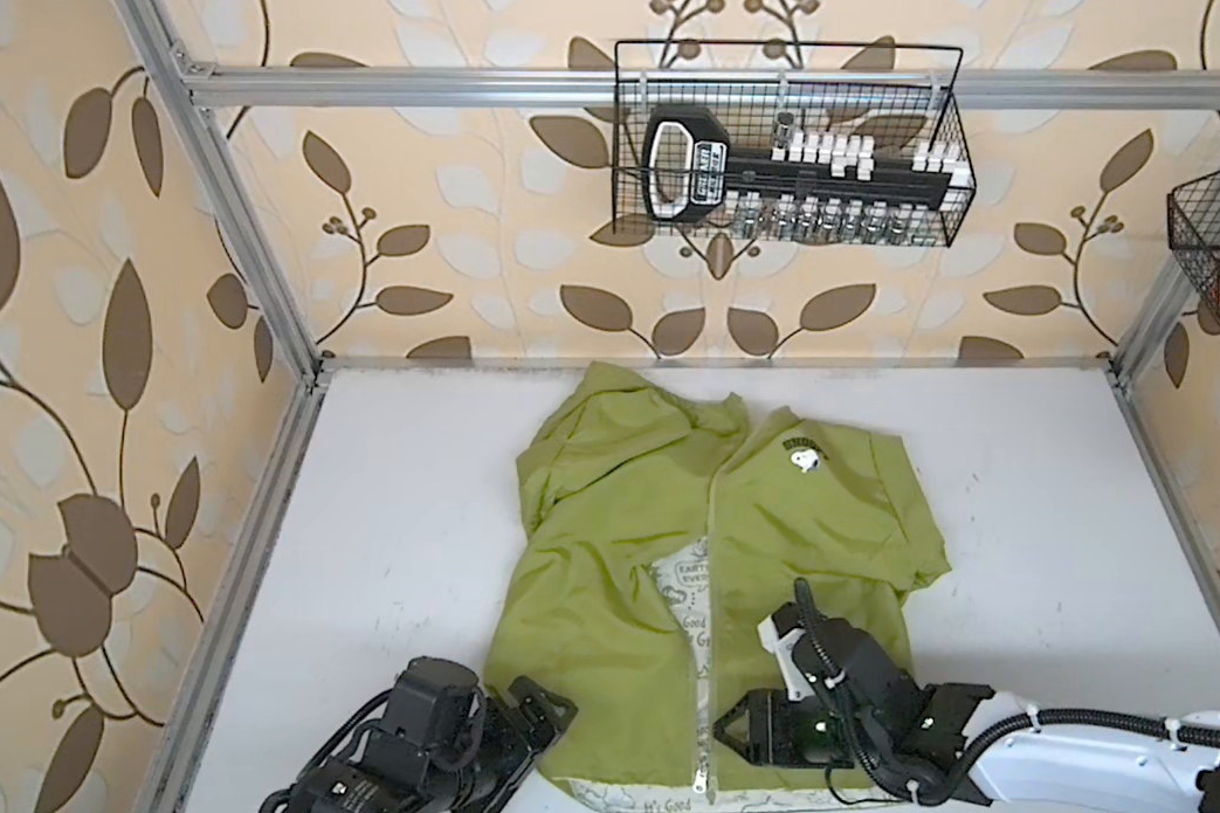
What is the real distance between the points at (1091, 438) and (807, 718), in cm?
64.8
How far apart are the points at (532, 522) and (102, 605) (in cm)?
43.5
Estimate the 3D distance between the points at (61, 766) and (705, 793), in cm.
59.2
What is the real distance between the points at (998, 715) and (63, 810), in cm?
81.4
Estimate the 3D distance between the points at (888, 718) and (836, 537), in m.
0.322
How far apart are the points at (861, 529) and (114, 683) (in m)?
0.796
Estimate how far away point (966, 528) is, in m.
1.059
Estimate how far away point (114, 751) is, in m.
0.839
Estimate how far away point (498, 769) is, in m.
0.727
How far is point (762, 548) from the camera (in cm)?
99.8
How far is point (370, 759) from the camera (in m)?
0.638
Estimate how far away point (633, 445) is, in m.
1.046
